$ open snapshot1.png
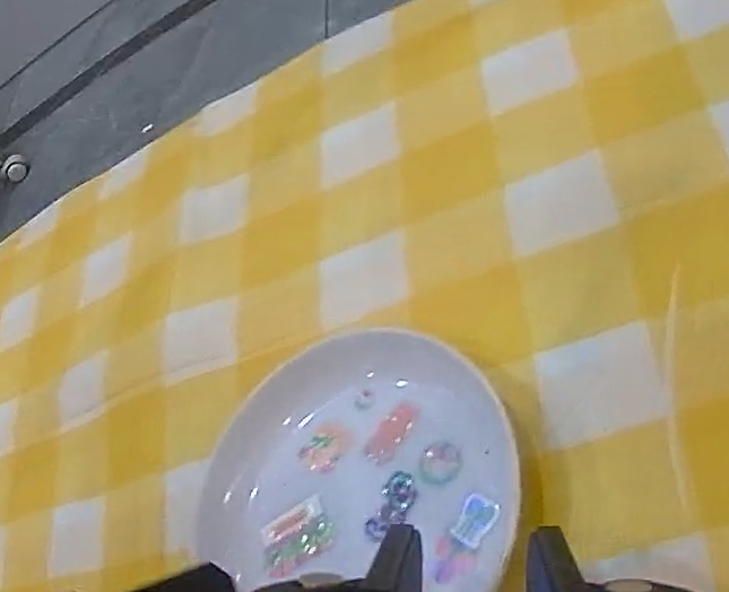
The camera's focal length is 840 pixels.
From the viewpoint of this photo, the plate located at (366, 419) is 22.0 cm away.
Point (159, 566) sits 24.4 cm from the camera.
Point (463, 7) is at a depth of 28.6 cm.
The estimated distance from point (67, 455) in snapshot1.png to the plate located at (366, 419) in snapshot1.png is 13.5 cm.
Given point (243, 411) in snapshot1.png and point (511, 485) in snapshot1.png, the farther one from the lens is point (243, 411) in snapshot1.png.
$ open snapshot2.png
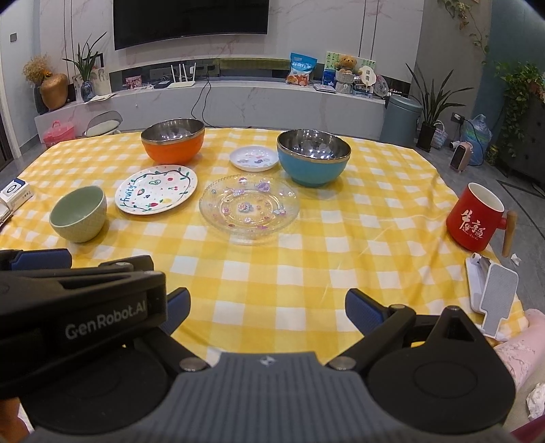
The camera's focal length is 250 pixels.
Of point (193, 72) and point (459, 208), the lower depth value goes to point (459, 208).
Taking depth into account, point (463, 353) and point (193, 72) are 203.2 cm apart.
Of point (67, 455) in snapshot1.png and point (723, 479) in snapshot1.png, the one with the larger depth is point (67, 455) in snapshot1.png.
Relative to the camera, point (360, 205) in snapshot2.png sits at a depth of 40.0 cm.
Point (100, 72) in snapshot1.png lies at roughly 139.7 cm from the camera.
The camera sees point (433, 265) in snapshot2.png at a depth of 30.5 cm.
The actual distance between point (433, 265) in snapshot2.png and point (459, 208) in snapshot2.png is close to 11.9 cm.
